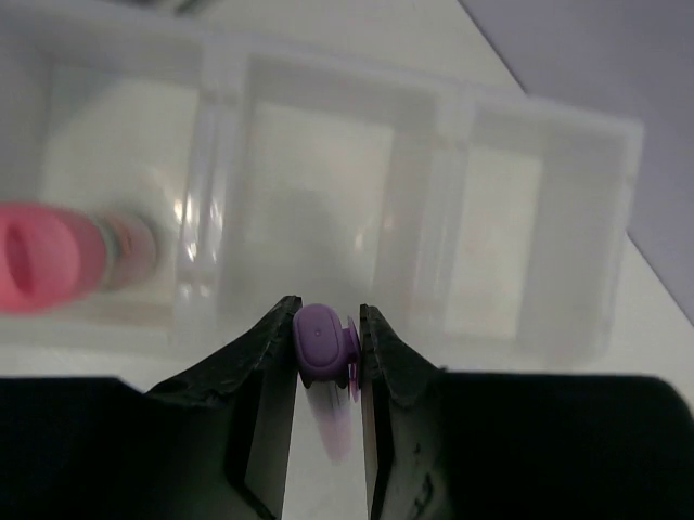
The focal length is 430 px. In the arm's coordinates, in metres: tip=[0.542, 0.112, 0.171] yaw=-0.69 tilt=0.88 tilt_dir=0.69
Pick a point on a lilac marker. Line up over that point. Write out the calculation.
Lilac marker: at (319, 338)
Where the gripper would land: (329, 311)
Gap right in the image ≈ -0.008 m
Gap up in the image ≈ -0.005 m
Image right, in the arm's axes = (cos(yaw), sin(yaw)) = (cos(-0.69), sin(-0.69)) = (0.771, -0.637)
Image up, in the arm's axes = (-sin(yaw), cos(yaw)) = (0.637, 0.771)
Move = gap right × image right + gap up × image up = -0.008 × (0.771, -0.637) + (-0.005) × (0.637, 0.771) = (-0.009, 0.001) m
New position = tip + move = (0.542, 0.112) + (-0.009, 0.001) = (0.533, 0.113) m
Length of the move = √((-0.009)² + 0.001²) = 0.009 m
Lined up already (within 0.02 m)? 0.009 < 0.02, so yes
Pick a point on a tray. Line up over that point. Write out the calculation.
Tray: at (434, 93)
Where the gripper would land: (329, 311)
Gap right in the image ≈ 0.068 m
Gap up in the image ≈ 0.106 m
Image right, in the arm's axes = (cos(yaw), sin(yaw)) = (cos(-0.69), sin(-0.69)) = (0.771, -0.637)
Image up, in the arm's axes = (-sin(yaw), cos(yaw)) = (0.637, 0.771)
Move = gap right × image right + gap up × image up = 0.068 × (0.771, -0.637) + 0.106 × (0.637, 0.771) = (0.120, 0.038) m
New position = tip + move = (0.542, 0.112) + (0.120, 0.038) = (0.662, 0.150) m
Length of the move = √(0.120² + 0.038²) = 0.126 m
Lined up already (within 0.02 m)? 0.126 ≥ 0.02, so no
